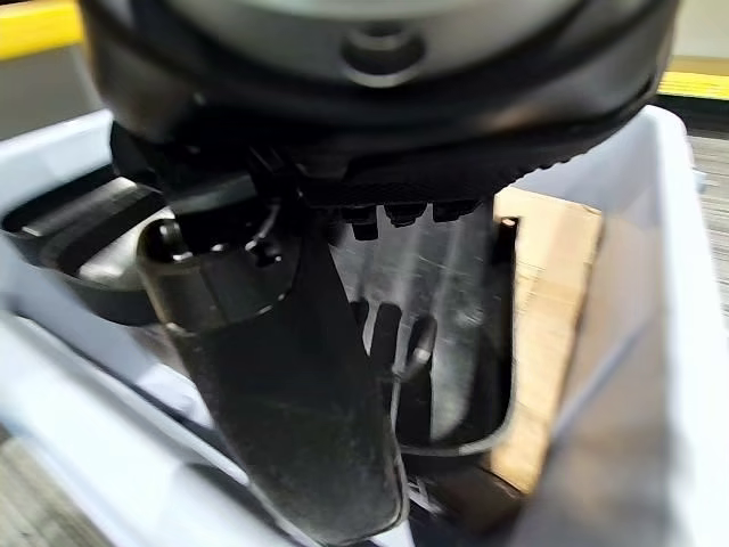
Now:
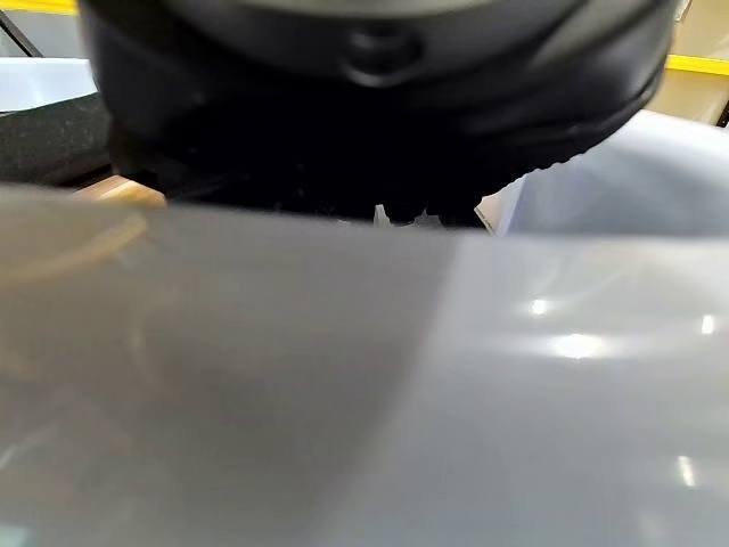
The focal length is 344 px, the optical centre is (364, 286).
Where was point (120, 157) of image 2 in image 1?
on the gripper
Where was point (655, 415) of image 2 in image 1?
out of view
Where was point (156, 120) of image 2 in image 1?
on the gripper
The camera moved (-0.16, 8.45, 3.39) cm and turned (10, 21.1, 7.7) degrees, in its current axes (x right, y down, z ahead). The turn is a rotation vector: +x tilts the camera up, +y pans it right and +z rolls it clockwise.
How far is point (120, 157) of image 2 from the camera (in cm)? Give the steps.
Same point in image 1: it moves with the camera, so can't triangulate
Estimated depth ≈ 6.9 cm
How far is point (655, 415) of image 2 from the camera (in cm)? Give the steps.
Same point in image 1: out of view, so can't triangulate
Estimated depth ≈ 14.2 cm
